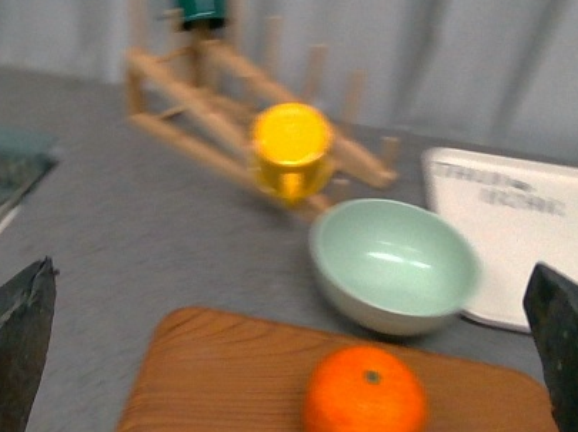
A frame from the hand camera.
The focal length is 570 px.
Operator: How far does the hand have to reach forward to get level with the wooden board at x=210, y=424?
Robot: approx. 6.6 in
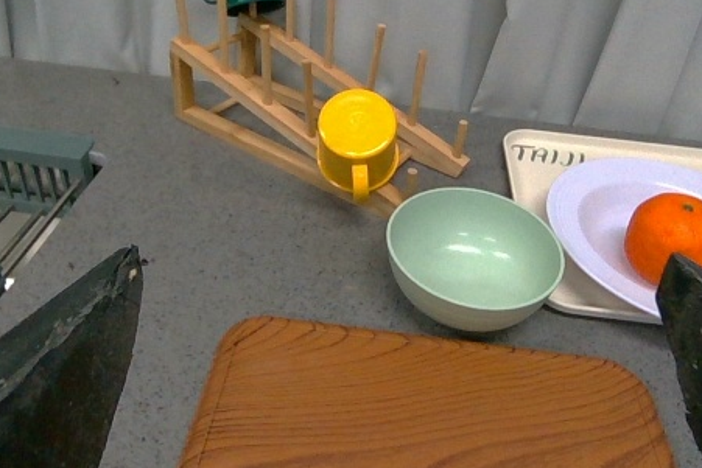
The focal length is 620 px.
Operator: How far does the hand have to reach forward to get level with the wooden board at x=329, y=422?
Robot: approx. 7.1 in
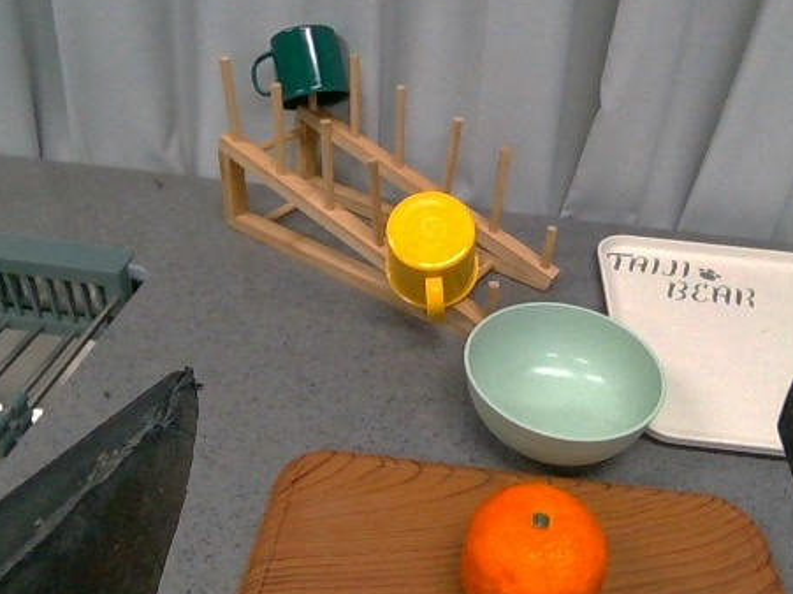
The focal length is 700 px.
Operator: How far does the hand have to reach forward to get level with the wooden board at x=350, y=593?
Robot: approx. 6.5 in
